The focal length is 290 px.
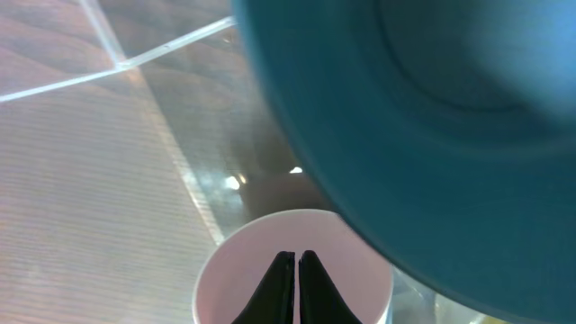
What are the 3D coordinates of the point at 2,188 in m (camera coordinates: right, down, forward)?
(-0.168, 0.015, 0.169)

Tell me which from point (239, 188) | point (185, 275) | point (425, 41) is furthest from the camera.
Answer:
point (185, 275)

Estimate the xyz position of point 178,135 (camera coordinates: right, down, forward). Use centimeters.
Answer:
(-5.9, -1.4, 15.3)

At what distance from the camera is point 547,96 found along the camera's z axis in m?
0.136

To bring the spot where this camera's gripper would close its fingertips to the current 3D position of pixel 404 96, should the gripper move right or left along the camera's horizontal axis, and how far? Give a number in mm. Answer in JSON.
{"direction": "right", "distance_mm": 56}

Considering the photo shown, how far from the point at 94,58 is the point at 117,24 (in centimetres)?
2.1

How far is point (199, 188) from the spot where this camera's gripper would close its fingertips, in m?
0.087

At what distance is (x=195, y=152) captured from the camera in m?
0.156

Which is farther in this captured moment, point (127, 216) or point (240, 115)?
point (127, 216)

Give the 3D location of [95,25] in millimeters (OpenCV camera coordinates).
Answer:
(-92, -64, 136)

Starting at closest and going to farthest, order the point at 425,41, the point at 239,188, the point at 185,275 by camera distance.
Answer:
the point at 425,41, the point at 239,188, the point at 185,275

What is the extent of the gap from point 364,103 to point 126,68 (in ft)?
0.385

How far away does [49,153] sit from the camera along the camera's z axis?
0.524 ft

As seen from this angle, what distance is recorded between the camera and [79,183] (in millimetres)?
166

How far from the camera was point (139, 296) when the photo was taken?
0.633ft

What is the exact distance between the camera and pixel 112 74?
14.4 centimetres

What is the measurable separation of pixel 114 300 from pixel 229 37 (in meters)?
0.186

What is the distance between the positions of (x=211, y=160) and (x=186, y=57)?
5.3 centimetres

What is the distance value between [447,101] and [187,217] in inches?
5.99

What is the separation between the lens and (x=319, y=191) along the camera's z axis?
0.160 meters

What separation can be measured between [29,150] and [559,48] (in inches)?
10.61

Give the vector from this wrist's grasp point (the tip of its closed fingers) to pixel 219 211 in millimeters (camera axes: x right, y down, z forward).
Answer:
(-40, -5, 73)

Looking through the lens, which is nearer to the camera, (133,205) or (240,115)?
(240,115)

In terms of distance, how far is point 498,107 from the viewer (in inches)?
5.49

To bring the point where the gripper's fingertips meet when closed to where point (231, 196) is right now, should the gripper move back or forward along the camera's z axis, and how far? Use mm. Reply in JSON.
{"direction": "forward", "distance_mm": 69}

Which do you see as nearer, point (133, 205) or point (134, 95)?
point (134, 95)

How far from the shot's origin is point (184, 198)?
0.545 ft
